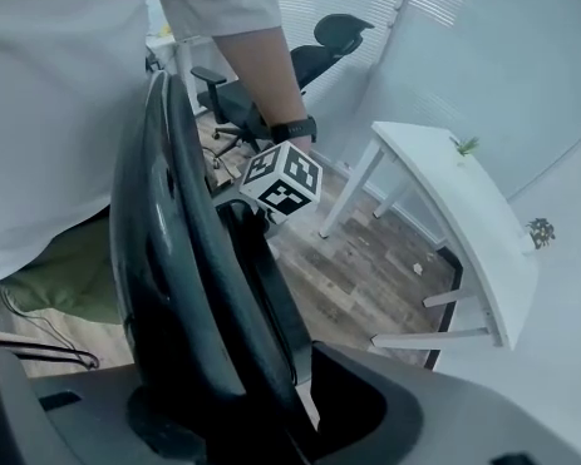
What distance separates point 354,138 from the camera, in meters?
1.31
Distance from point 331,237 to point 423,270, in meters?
0.77
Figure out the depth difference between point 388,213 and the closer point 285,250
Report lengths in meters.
0.30
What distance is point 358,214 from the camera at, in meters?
1.38
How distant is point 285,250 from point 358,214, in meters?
0.63
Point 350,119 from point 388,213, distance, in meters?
0.76
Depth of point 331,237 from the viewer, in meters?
1.25
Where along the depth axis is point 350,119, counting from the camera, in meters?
1.22
